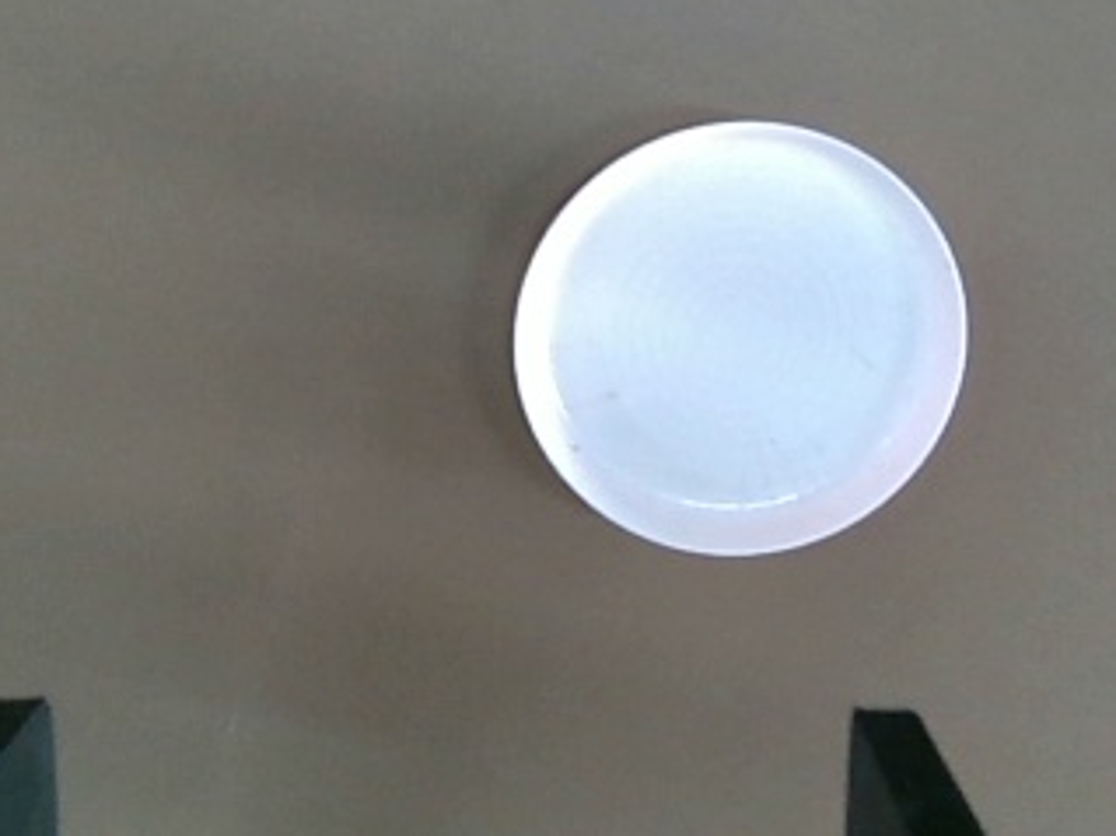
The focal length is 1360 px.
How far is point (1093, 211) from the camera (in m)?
0.56
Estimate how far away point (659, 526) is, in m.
0.58
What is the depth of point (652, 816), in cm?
62.3
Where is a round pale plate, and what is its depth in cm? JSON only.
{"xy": [743, 302], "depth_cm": 56.3}
